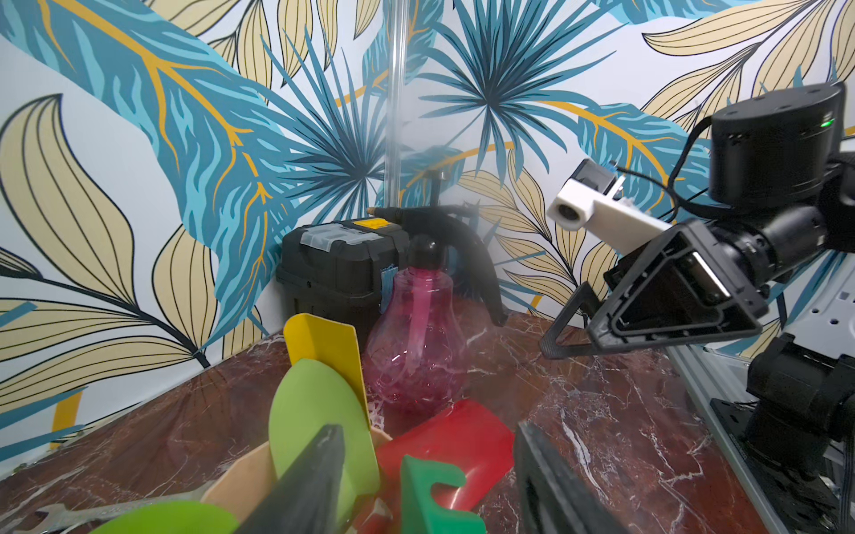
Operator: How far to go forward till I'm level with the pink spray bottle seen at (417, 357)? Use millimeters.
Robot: 247
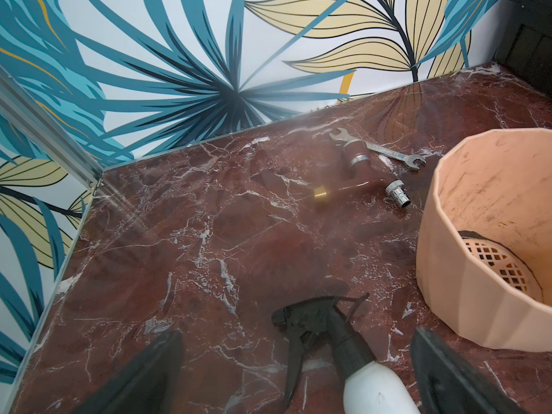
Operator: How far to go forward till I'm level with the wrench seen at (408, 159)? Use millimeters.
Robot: 265
